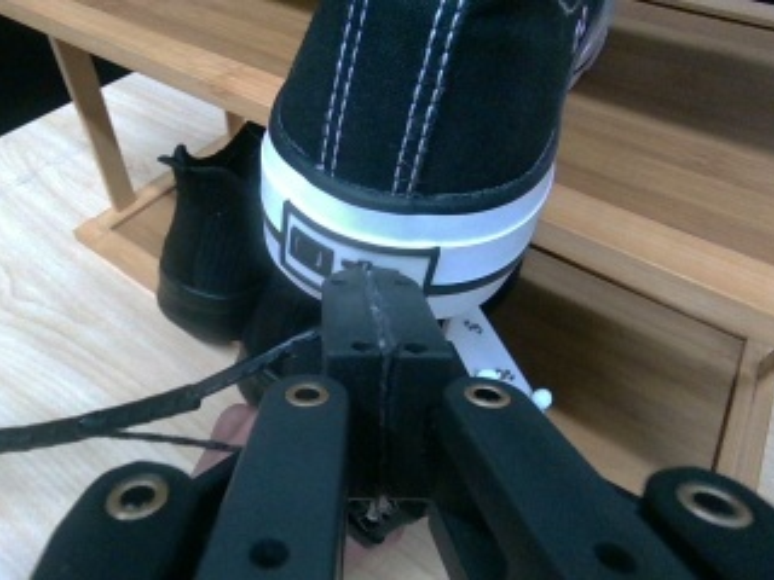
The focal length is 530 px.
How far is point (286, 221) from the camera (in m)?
0.150
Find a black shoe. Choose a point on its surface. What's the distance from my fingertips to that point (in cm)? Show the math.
Where the fingertips would meet: pixel (355, 320), depth: about 11.2 cm
Black shoe: pixel (214, 274), depth: about 30.4 cm
Forward = object depth - fingertip depth = 30.4 - 11.2 = 19.2 cm
Right of the fingertips: about -6.6 cm
Down from the fingertips: about -1.5 cm
Total distance = sqrt(forward^2 + right^2 + down^2) = sqrt(19.2^2 + (-6.6)^2 + (-1.5)^2) = 20.4 cm
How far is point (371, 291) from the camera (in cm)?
10.6
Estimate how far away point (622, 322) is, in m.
0.362
